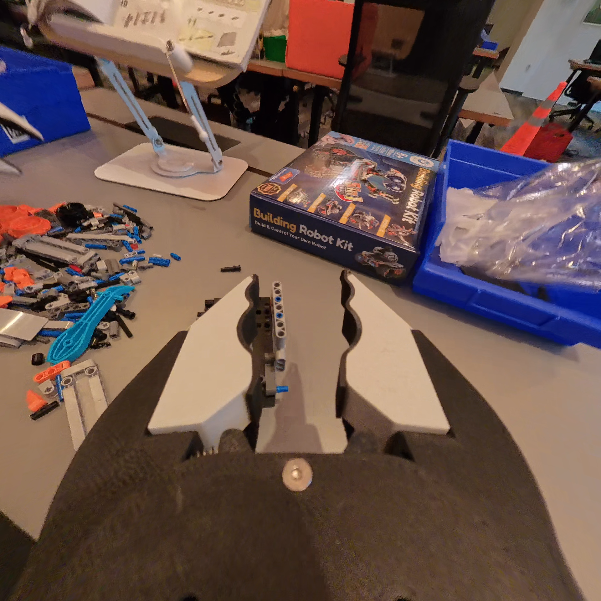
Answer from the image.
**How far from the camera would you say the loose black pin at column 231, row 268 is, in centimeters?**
31.2 cm

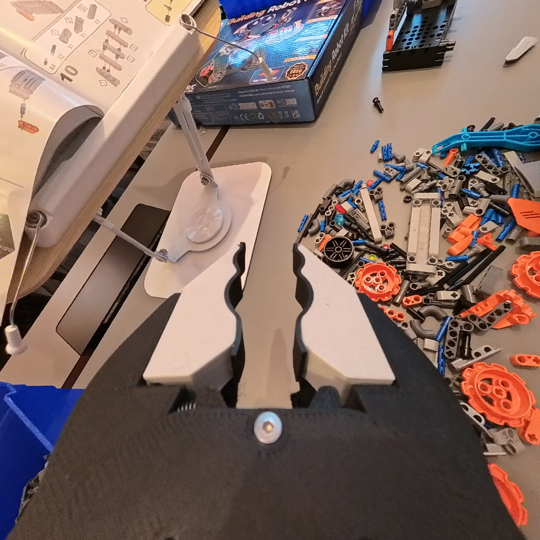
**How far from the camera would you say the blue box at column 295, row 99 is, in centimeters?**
32.3 cm

